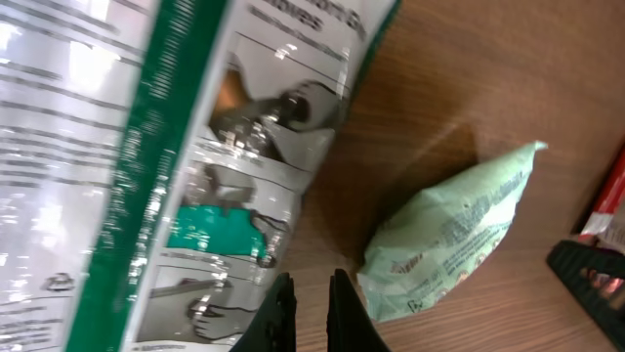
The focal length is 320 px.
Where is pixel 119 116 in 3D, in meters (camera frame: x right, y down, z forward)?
(-0.061, -0.019, 0.099)

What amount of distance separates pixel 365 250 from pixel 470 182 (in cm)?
7.1

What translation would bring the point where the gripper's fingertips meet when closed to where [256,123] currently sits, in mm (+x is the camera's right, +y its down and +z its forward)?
(-21, -54, 25)

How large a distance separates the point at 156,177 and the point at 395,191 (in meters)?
0.127

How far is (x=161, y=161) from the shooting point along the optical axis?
111mm

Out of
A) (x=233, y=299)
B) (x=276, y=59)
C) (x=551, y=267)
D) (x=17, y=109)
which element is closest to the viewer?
(x=17, y=109)

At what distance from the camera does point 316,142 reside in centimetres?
13.3

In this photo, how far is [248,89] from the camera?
0.114 m

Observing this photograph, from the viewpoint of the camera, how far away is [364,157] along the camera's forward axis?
165 millimetres

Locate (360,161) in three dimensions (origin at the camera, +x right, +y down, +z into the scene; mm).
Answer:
(24, -8, 165)

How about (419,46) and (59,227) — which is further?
(419,46)

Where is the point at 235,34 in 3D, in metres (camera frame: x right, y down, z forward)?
(-0.026, -0.047, 0.105)

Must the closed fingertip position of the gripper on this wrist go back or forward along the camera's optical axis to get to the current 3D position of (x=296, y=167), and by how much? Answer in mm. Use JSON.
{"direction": "forward", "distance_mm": 37}

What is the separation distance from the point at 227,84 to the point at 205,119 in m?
0.014

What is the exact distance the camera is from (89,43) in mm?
89

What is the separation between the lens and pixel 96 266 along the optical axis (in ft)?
0.369

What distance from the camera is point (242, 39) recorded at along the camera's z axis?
106 millimetres

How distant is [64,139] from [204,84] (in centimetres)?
4.4

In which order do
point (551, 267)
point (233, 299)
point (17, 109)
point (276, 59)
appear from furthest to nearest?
point (551, 267), point (233, 299), point (276, 59), point (17, 109)

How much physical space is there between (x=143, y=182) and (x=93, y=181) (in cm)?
1.5

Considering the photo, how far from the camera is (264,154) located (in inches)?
4.95

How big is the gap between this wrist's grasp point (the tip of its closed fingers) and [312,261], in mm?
83

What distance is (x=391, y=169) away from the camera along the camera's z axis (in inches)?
6.94

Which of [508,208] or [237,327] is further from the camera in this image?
[508,208]

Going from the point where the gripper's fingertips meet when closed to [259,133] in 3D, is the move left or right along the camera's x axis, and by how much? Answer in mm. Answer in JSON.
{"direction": "left", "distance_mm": 20}

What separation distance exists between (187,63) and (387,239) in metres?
0.127

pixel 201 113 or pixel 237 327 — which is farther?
pixel 237 327
